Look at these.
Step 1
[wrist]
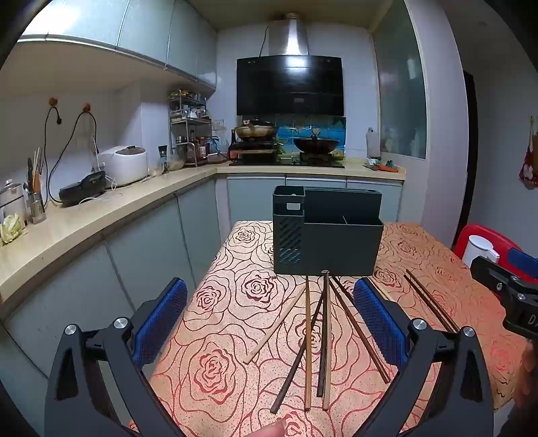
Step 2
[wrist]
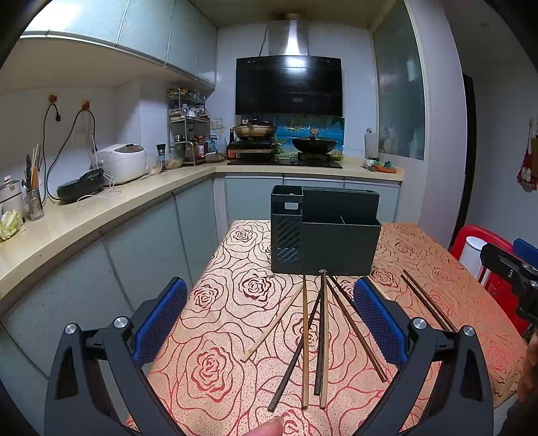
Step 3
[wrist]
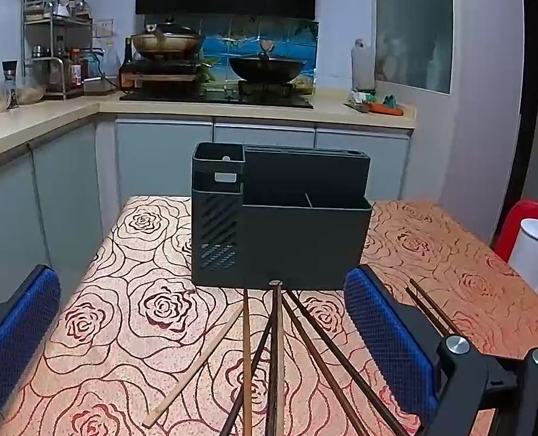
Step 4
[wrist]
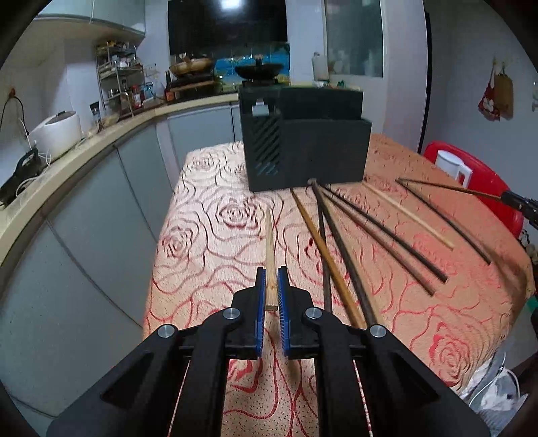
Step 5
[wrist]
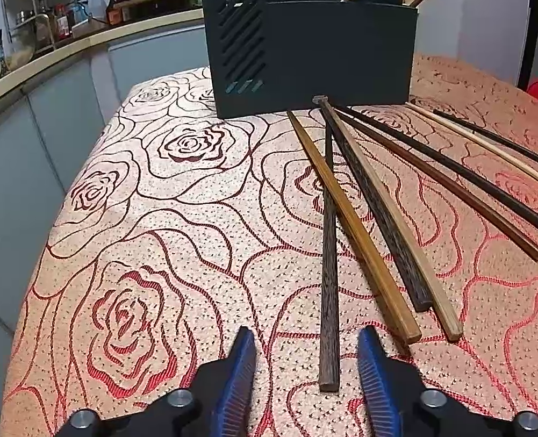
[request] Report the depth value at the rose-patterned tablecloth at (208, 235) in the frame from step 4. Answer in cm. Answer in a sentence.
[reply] From the lens, the rose-patterned tablecloth at (208, 235) in the frame from step 4 is about 26.3 centimetres away.
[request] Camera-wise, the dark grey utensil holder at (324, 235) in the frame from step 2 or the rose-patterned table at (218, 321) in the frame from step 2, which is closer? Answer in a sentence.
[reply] Of the dark grey utensil holder at (324, 235) in the frame from step 2 and the rose-patterned table at (218, 321) in the frame from step 2, the one in front from the camera's view is the rose-patterned table.
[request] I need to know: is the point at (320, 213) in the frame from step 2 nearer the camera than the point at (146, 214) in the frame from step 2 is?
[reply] yes
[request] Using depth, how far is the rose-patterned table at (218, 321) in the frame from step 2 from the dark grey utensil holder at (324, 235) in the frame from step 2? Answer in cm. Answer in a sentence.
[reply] The segment joining the rose-patterned table at (218, 321) in the frame from step 2 and the dark grey utensil holder at (324, 235) in the frame from step 2 has a length of 23.5 centimetres.
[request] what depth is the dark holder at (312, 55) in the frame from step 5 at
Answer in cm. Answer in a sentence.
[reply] The dark holder at (312, 55) in the frame from step 5 is at a depth of 29.4 centimetres.
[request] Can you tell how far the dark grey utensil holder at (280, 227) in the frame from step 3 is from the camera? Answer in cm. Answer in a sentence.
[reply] Relative to the camera, the dark grey utensil holder at (280, 227) in the frame from step 3 sits at a depth of 40.5 centimetres.
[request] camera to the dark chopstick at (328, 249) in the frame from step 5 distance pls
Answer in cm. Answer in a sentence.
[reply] The dark chopstick at (328, 249) in the frame from step 5 appears at a camera distance of 16.2 centimetres.
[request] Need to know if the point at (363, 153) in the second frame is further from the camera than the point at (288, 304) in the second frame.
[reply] yes
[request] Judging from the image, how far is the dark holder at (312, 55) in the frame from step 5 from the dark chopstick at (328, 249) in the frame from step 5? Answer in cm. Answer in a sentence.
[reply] A straight line from the dark holder at (312, 55) in the frame from step 5 to the dark chopstick at (328, 249) in the frame from step 5 would be 21.9 centimetres long.
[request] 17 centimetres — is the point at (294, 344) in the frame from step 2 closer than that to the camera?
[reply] no
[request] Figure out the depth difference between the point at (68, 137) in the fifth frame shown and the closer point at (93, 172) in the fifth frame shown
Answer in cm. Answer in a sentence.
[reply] Relative to the camera, the point at (68, 137) in the fifth frame shown is deeper than the point at (93, 172) in the fifth frame shown by 57.5 centimetres.
